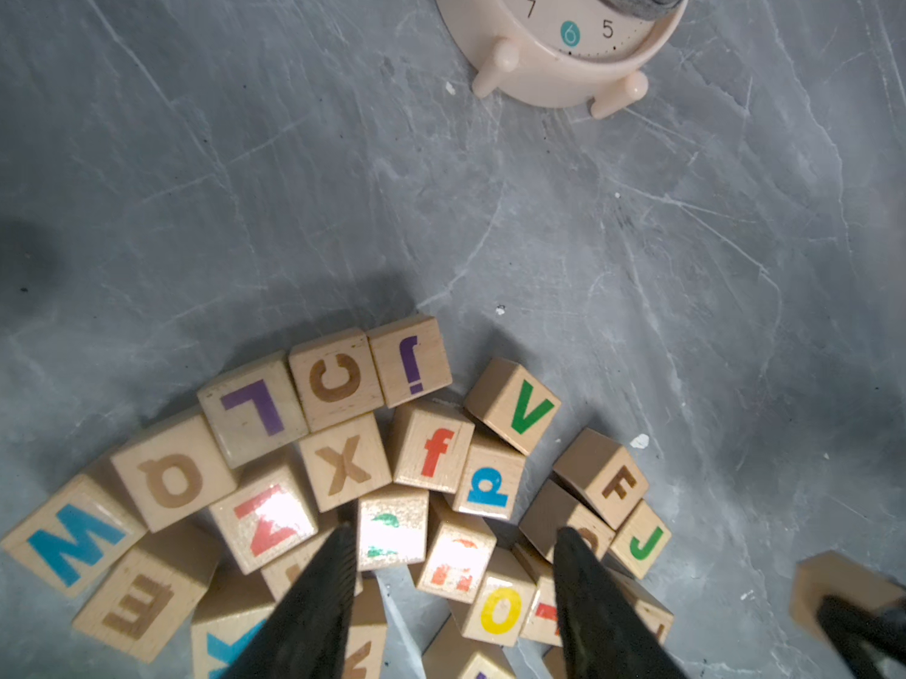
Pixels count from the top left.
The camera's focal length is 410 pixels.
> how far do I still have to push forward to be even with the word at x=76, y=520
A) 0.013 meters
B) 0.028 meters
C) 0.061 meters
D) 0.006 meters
B
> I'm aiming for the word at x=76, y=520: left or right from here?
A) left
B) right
A
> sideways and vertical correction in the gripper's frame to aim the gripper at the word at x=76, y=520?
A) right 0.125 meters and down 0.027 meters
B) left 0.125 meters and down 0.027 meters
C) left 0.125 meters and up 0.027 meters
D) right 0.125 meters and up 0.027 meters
B
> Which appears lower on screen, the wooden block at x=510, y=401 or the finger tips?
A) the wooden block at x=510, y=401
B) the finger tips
B
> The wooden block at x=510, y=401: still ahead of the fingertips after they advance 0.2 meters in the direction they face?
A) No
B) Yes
A
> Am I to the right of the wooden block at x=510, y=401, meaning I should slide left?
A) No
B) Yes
A
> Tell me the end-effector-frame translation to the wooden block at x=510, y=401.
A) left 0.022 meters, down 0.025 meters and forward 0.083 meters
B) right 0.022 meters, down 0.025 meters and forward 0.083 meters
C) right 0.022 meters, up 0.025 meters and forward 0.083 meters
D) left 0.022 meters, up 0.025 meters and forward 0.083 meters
B
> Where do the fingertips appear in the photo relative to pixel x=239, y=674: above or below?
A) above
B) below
A
